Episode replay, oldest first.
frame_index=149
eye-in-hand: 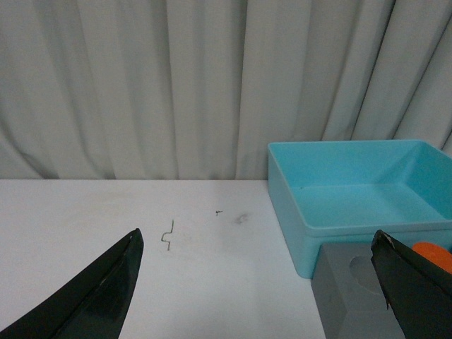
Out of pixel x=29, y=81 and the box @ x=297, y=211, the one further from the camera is pixel x=29, y=81.
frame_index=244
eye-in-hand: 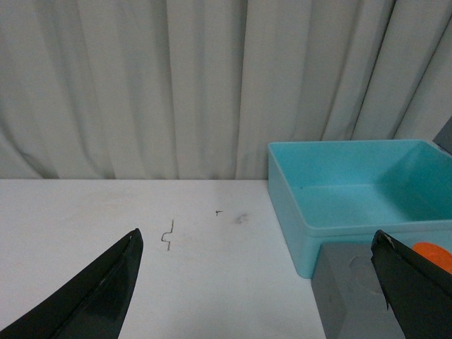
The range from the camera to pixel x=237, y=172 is 59.4 centimeters.
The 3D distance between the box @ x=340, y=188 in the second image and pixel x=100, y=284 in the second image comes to 57.5 centimeters.
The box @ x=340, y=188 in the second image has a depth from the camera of 58.1 centimeters.
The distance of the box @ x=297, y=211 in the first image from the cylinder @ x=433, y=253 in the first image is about 16.2 centimeters.
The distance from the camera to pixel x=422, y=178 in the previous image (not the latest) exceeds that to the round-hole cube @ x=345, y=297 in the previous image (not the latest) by 26.8 centimeters.
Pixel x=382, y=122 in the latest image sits 53.3 centimeters from the camera.
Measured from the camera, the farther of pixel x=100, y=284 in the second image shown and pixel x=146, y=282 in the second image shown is pixel x=146, y=282 in the second image shown.
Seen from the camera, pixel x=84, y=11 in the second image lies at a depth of 40.6 centimeters.
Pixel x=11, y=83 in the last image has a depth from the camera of 47.8 centimeters.
